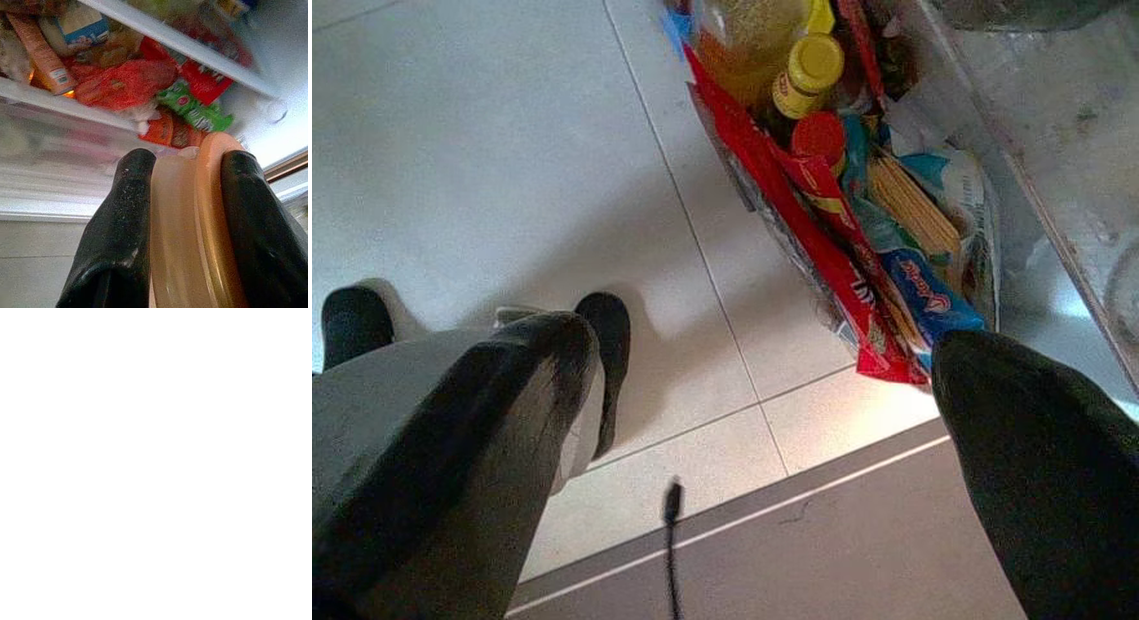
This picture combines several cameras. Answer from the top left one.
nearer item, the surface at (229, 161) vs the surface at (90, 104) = surface at (229, 161)
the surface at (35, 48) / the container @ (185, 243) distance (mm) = 433
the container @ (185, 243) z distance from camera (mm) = 71
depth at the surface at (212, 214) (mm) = 70
